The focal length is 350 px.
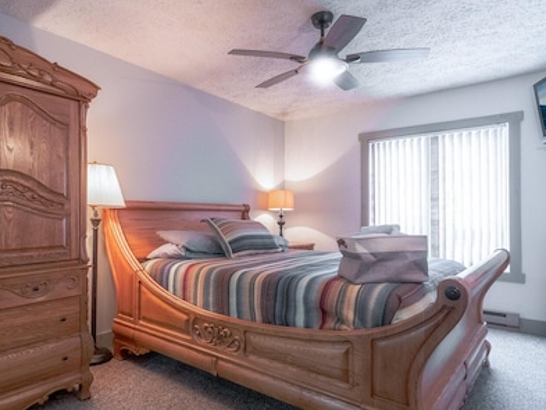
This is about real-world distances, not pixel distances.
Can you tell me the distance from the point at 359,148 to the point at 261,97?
4.71 ft

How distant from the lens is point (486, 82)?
4.04 meters

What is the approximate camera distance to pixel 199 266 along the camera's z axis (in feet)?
7.82

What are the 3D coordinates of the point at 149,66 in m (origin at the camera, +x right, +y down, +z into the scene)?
(-1.19, -1.31, 3.35)

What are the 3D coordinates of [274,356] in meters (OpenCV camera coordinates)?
(0.00, 0.83, 1.89)

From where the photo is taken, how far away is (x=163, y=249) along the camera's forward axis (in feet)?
9.36

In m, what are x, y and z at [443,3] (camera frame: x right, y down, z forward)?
(1.13, -1.35, 2.58)

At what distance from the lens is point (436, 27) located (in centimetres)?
289

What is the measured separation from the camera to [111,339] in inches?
116

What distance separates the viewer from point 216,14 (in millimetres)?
2557

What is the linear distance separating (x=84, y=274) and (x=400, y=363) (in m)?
1.81

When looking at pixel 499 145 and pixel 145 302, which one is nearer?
pixel 145 302

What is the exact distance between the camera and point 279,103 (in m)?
4.57

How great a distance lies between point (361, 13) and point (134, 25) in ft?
5.49

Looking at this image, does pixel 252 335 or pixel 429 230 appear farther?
pixel 429 230

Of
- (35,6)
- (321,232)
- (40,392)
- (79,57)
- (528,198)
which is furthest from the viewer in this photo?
(321,232)

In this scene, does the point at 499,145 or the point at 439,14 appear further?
the point at 499,145

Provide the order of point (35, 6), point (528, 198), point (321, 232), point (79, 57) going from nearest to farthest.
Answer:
point (35, 6) < point (79, 57) < point (528, 198) < point (321, 232)

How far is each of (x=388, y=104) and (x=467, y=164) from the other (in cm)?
116

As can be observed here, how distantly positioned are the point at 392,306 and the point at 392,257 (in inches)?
10.8

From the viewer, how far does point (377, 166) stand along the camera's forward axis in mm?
4696

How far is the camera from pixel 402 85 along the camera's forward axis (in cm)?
407

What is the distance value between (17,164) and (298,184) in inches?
152
